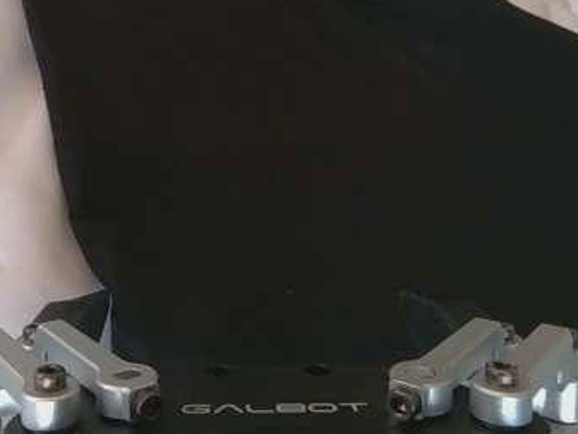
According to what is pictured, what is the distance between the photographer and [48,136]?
24.4 centimetres

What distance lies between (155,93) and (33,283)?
110 mm

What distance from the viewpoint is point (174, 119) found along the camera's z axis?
0.28 m

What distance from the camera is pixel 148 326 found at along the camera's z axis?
0.733 ft

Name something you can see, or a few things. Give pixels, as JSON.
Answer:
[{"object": "T-shirt", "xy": [318, 91]}]

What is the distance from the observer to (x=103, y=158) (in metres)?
0.25

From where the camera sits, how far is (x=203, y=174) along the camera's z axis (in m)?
0.27

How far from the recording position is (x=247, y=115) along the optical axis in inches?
11.93

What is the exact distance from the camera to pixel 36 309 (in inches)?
7.77

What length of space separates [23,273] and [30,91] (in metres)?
0.09

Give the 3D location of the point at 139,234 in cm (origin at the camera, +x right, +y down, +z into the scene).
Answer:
(-5.4, 0.6, 23.9)

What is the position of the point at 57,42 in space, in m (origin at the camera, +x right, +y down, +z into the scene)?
(-0.098, -0.074, 0.271)

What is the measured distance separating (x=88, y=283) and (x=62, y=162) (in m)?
0.05

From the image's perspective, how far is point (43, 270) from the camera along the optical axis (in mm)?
208

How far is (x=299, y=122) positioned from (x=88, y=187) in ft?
0.38
